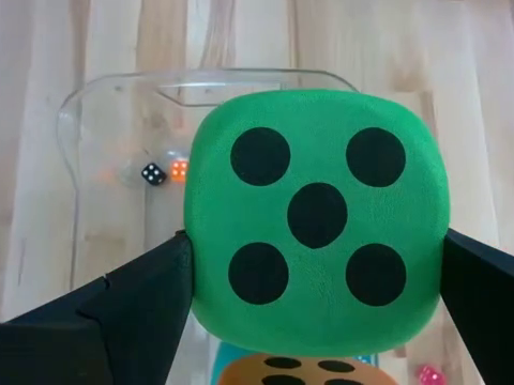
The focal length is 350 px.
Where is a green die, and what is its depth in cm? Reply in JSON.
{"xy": [317, 198], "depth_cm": 9.8}
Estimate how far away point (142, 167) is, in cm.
28.7
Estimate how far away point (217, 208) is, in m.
0.098
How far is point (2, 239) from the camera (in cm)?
27.2
